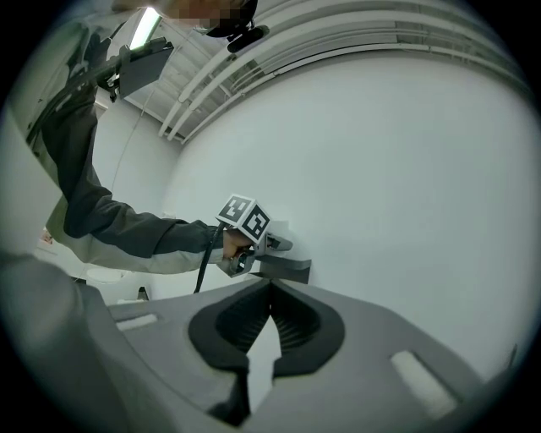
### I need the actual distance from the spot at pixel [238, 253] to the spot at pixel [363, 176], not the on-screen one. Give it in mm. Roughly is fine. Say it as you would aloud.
four hundred five millimetres

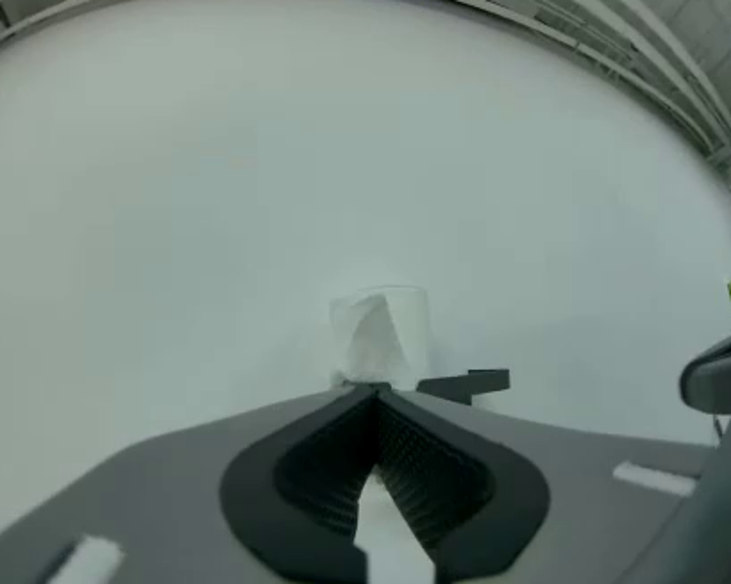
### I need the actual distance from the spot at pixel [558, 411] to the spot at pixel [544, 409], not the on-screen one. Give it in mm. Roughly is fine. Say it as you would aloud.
thirty-three millimetres

